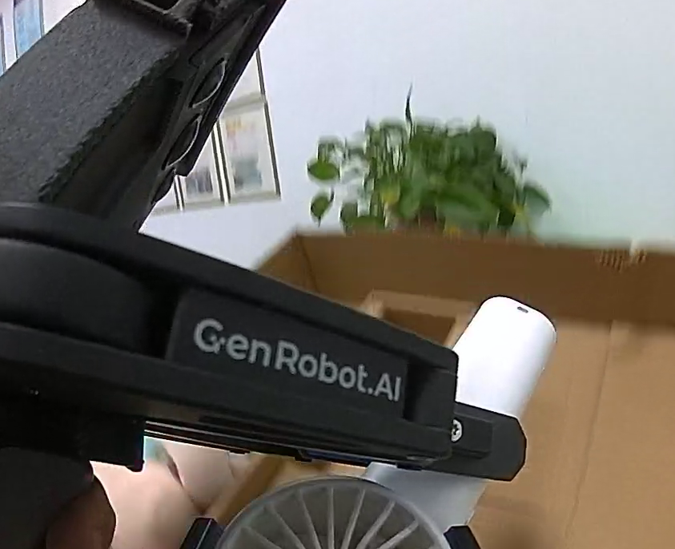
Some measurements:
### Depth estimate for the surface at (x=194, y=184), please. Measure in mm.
2040 mm

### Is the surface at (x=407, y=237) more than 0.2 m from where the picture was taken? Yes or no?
yes

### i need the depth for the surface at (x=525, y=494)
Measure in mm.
273 mm

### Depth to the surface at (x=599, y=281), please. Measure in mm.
393 mm

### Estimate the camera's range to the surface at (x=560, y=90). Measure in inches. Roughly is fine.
47 in

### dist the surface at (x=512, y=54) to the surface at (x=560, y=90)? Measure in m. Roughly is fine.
0.16 m

